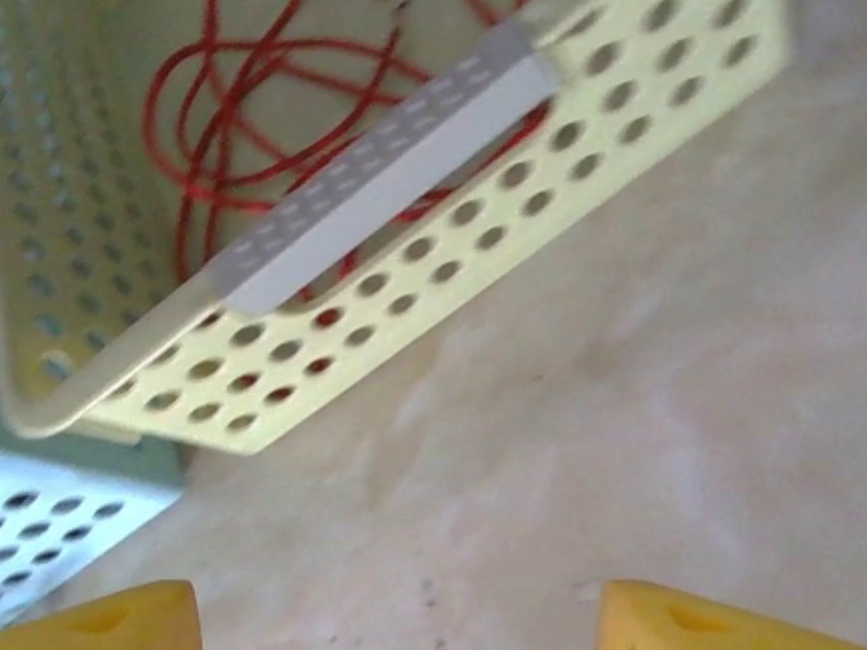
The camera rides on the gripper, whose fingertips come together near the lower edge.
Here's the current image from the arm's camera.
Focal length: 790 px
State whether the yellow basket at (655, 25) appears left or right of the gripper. right
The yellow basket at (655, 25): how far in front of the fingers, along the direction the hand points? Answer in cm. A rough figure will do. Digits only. 11
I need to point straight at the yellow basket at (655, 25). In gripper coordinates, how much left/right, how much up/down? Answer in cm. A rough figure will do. right by 5, up by 6
